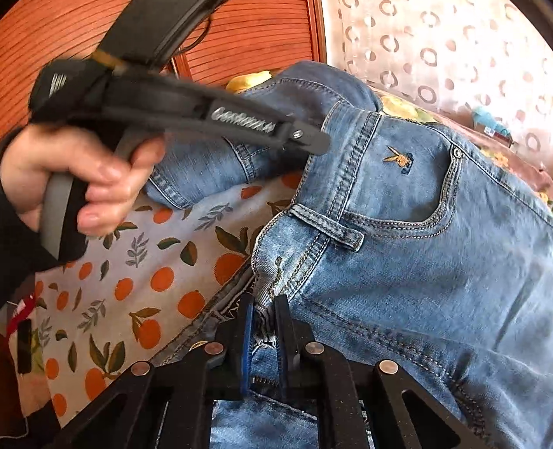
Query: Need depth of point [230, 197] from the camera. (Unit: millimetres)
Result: 230 mm
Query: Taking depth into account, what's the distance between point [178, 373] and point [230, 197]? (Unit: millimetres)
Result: 183 mm
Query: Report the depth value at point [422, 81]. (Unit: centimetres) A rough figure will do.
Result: 134 cm
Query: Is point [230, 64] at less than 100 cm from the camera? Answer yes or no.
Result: Yes
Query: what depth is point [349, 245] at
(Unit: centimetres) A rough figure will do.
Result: 16 cm
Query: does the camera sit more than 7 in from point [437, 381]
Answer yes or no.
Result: No
